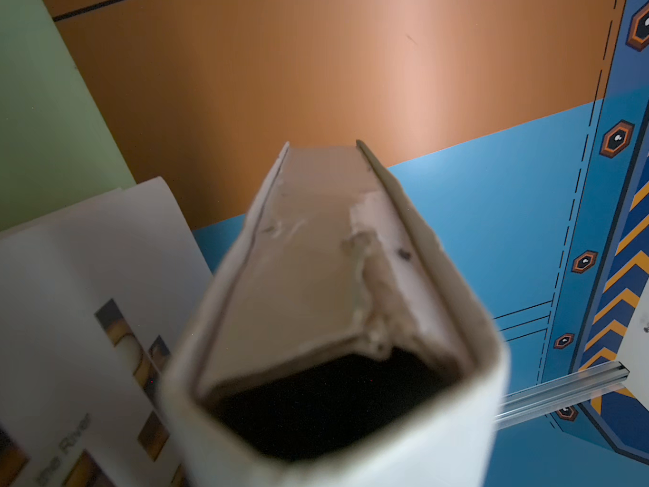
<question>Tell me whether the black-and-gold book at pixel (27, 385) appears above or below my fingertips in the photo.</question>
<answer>above</answer>
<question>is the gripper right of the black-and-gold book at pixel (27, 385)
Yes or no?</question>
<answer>yes</answer>
